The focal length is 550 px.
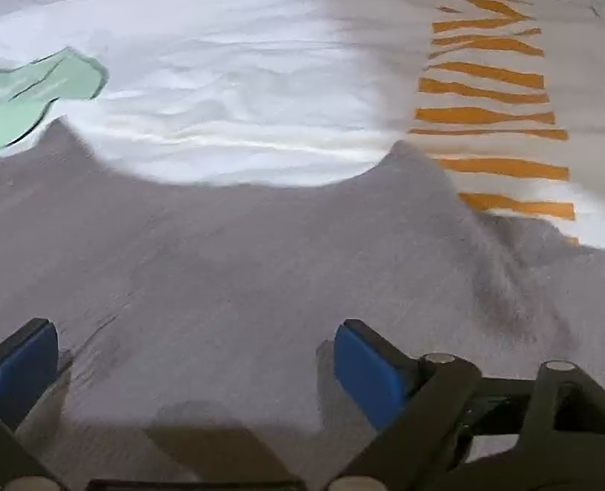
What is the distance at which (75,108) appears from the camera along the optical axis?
0.40m

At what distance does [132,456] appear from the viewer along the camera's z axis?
164 mm

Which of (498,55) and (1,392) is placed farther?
(498,55)

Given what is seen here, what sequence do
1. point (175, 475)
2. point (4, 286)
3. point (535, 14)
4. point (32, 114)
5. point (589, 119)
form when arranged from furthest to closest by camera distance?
1. point (535, 14)
2. point (32, 114)
3. point (589, 119)
4. point (4, 286)
5. point (175, 475)

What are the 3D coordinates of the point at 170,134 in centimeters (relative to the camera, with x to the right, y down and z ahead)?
(-8.8, -7.5, 35.9)

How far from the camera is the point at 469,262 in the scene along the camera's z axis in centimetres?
22.0

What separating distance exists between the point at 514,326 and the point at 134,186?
196mm

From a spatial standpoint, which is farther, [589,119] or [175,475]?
[589,119]

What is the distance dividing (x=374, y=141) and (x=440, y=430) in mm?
269

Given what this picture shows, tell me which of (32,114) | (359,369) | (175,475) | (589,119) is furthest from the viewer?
(32,114)

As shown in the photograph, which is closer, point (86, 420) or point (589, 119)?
point (86, 420)

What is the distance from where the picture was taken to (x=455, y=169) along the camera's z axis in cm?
30.2

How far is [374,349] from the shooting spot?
0.391ft

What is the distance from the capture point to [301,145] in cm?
33.7

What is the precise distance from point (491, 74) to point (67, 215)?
1.022ft

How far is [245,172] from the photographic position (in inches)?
12.47

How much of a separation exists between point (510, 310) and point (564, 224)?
0.08 m

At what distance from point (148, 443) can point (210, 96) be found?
0.29 metres

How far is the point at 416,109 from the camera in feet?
1.19

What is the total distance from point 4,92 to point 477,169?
0.45m

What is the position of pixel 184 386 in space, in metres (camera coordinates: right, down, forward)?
(-0.040, 0.050, 0.186)

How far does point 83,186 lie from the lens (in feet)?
0.93

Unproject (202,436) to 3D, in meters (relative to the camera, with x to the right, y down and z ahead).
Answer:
(-0.031, 0.063, 0.171)
